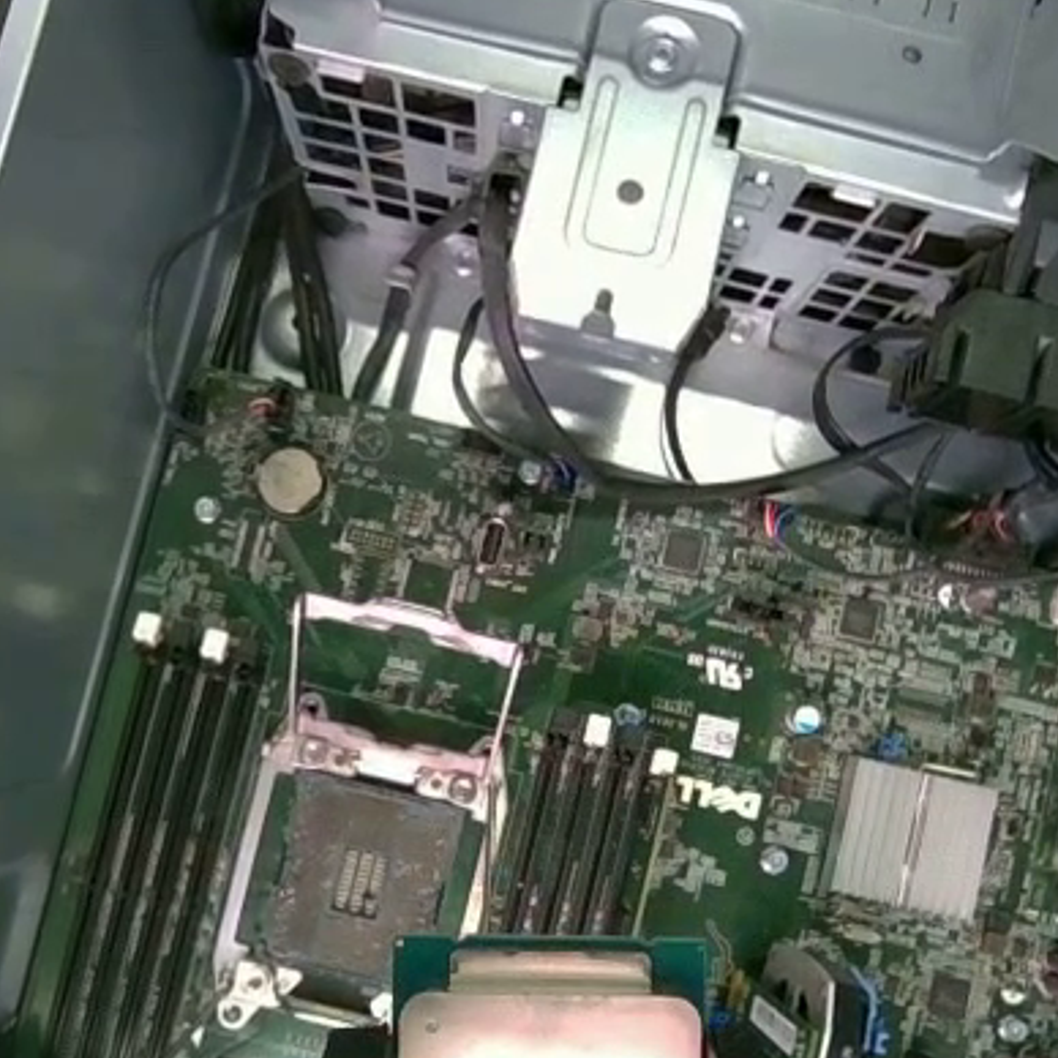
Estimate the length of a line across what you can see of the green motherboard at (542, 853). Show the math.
Actual size ≈ 29.6 cm
Edge pixels: (92, 746), (1039, 972)
Size in pixels = √((1039 - 92)² + (972 - 746)²) = 974 px
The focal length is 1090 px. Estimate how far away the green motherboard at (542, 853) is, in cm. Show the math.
Distance = focal length × actual size / size in pixels = 1090 × 29.6 / 974 = 33.1 cm
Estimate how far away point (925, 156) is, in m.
0.263
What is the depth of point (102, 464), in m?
0.291
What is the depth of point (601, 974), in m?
0.151
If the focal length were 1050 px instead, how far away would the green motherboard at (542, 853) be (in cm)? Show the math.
Distance = focal length × actual size / size in pixels = 1050 × 29.6 / 974 = 31.9 cm
